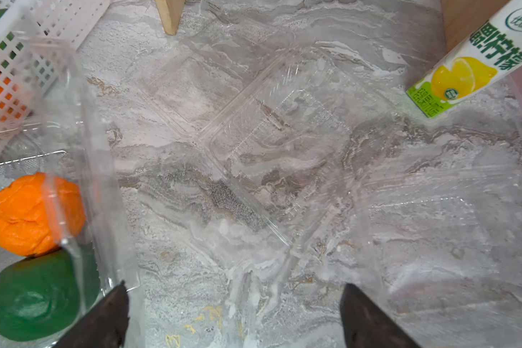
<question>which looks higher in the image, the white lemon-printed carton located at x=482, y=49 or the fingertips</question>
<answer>the white lemon-printed carton located at x=482, y=49</answer>
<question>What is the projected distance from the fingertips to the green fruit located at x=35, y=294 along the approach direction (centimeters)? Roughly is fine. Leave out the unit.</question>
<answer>6</answer>
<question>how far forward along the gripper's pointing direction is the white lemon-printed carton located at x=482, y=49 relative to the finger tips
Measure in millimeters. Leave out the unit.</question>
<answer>181</answer>
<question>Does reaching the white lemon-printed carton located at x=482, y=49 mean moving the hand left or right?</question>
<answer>right</answer>
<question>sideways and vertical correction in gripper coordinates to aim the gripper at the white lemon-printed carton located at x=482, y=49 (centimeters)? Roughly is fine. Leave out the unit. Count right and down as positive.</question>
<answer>23, -7</answer>
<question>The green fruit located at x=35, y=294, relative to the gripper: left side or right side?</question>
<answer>left</answer>
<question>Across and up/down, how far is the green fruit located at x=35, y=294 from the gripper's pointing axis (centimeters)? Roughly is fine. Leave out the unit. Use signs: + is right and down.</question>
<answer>-15, 8</answer>
